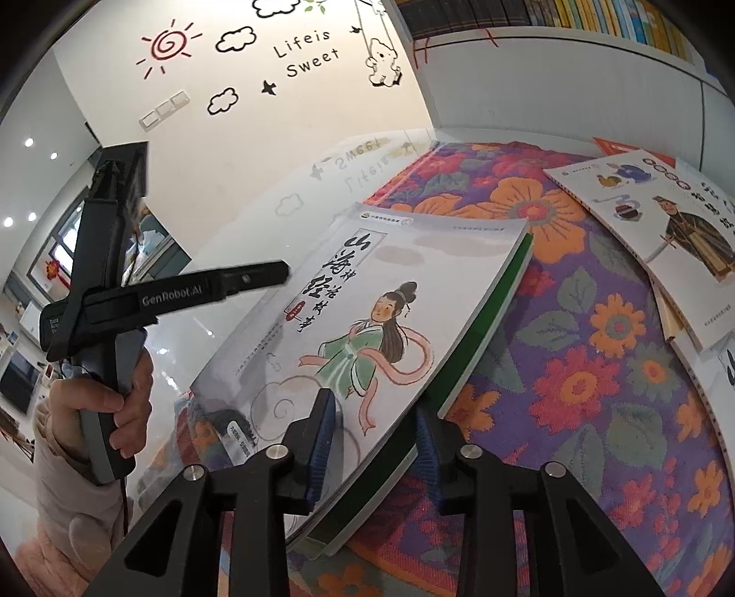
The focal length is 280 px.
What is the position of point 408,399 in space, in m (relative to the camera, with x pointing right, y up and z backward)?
(0.016, -0.031, -0.114)

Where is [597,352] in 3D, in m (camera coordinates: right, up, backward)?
(0.123, -0.015, -0.116)

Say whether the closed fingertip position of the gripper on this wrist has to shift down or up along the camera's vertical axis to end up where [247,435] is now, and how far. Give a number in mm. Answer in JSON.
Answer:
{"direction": "down", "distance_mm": 25}

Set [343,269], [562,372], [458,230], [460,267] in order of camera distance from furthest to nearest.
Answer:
1. [343,269]
2. [458,230]
3. [460,267]
4. [562,372]

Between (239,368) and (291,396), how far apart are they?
5.7 cm

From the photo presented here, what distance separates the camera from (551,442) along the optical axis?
10.4 cm

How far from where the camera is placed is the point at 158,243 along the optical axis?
1160mm

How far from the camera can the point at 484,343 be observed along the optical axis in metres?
0.138

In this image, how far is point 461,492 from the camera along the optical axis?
6.4 cm

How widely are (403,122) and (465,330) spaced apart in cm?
218.8

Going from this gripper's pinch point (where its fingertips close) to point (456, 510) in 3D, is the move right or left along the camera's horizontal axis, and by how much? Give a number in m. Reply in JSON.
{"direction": "right", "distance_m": 0.022}

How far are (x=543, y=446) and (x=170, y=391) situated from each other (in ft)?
1.077

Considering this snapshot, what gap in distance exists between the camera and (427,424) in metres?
0.093

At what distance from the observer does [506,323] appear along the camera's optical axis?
14.7cm

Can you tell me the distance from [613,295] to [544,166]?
0.185 metres

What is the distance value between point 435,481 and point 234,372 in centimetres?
15.2

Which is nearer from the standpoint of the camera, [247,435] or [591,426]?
[591,426]

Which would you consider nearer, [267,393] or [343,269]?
[267,393]

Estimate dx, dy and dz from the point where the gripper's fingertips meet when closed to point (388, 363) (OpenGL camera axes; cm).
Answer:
(0.7, 1.9, -0.3)

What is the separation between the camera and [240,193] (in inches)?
47.93

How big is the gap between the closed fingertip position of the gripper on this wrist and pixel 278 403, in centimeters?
5.3

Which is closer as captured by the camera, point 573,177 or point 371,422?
point 371,422

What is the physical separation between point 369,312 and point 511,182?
203mm

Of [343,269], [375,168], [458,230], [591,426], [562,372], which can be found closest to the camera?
[591,426]

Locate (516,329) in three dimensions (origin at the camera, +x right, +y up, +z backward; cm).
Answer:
(8.1, -0.2, -14.3)

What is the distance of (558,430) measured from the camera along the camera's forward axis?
10.6 centimetres

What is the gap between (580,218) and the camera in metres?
0.172
